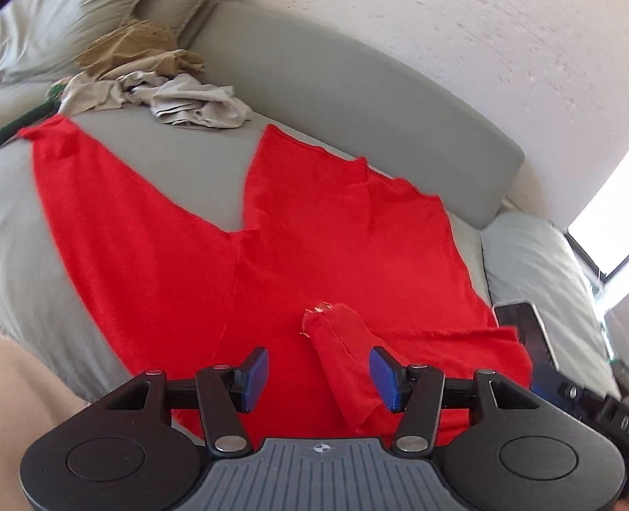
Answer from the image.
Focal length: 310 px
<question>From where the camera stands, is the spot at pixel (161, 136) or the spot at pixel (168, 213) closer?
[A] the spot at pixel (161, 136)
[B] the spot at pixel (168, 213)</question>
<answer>B</answer>
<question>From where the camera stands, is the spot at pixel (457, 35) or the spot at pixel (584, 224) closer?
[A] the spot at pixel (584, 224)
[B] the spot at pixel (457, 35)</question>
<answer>B</answer>
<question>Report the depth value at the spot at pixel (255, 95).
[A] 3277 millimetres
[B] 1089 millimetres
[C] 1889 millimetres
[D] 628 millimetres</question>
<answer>D</answer>
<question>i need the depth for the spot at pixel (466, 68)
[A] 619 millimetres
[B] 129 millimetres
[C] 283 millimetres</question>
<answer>A</answer>
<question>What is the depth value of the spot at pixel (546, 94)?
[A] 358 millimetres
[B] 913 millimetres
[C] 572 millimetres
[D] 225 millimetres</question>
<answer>C</answer>
